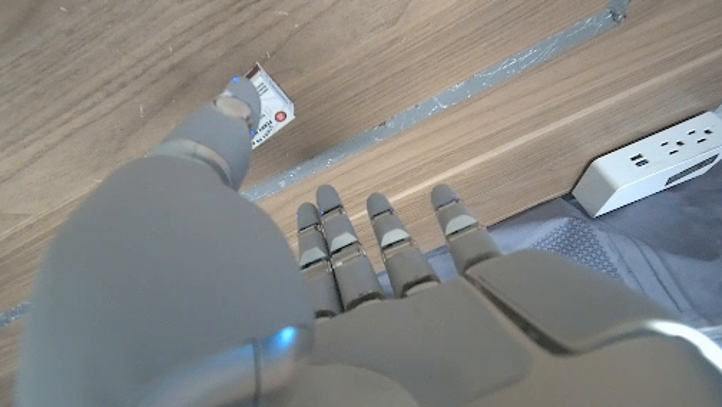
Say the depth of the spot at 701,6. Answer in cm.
29.5
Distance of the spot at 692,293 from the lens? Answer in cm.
38.1
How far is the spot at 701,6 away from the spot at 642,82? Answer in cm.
6.3
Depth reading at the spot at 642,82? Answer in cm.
34.7
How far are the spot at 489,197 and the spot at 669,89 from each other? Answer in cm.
18.8
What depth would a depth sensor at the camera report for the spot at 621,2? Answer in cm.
26.0
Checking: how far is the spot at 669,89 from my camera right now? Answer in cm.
37.4
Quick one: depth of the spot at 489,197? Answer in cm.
42.2
